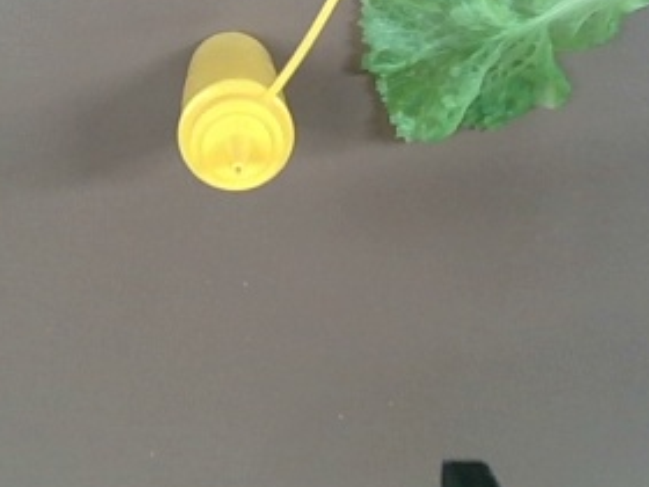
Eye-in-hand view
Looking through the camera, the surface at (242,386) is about 56.8 cm away.
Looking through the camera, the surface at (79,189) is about 50.7 cm away.
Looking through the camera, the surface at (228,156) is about 35.6 cm away.
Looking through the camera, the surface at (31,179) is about 50.1 cm away.
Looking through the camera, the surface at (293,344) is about 56.1 cm away.
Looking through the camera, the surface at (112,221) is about 51.6 cm away.
